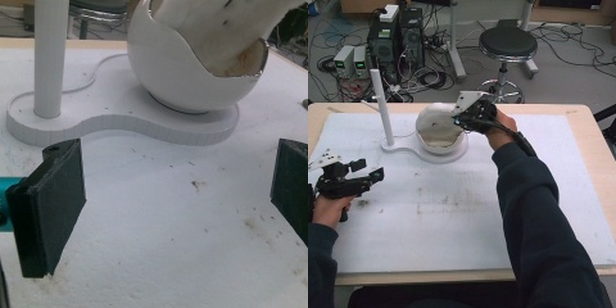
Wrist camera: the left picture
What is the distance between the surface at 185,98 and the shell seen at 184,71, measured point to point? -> about 3 centimetres
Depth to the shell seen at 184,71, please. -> about 23 centimetres
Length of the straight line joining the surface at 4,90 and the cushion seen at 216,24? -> about 19 centimetres
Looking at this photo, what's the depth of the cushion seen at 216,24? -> about 22 centimetres
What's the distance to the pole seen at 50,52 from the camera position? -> about 19 centimetres
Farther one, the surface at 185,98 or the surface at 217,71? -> the surface at 217,71
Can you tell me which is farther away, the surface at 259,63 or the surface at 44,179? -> the surface at 259,63
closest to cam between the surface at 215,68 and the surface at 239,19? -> the surface at 239,19
